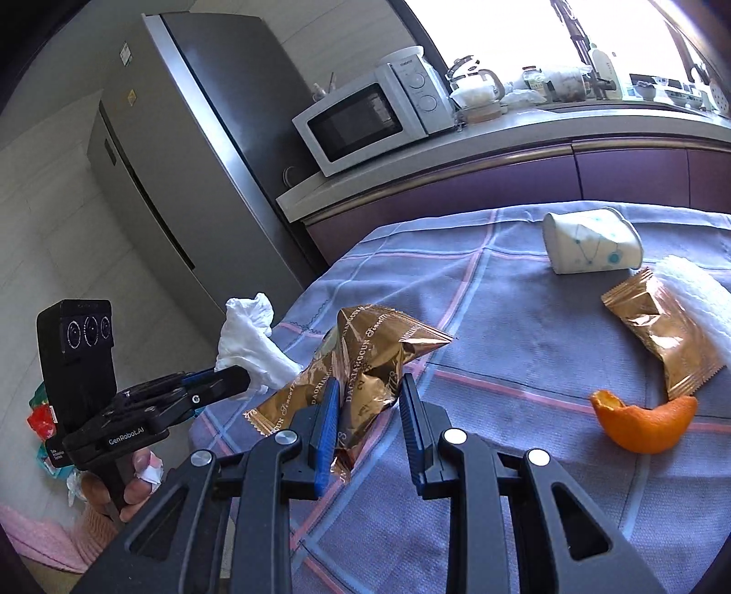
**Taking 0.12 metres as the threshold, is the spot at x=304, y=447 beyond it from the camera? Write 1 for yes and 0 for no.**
0

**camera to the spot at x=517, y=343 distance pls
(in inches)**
7.2 inches.

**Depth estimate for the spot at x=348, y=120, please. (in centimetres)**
69.2 centimetres.

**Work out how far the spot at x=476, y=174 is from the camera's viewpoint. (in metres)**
0.508 metres.

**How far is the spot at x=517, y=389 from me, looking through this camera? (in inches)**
6.2 inches.

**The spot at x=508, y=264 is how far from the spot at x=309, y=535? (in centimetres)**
28.5 centimetres.

